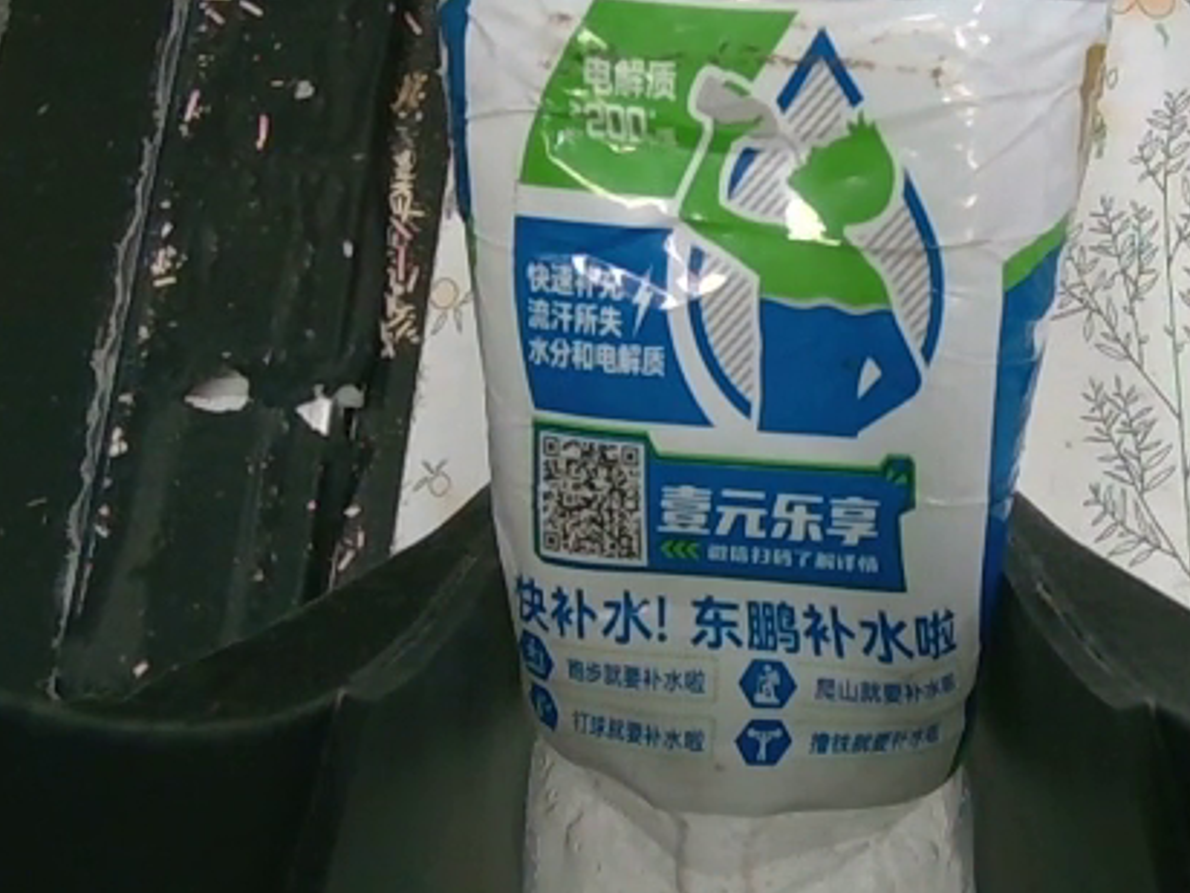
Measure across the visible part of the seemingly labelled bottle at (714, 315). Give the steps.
Actual span ≈ 4.7 cm
Edge pixels: (478, 315), (1044, 315)
Span in the image = 1044 − 478 = 566 px
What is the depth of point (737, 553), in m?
0.093
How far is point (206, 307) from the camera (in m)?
0.319
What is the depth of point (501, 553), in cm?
10.1
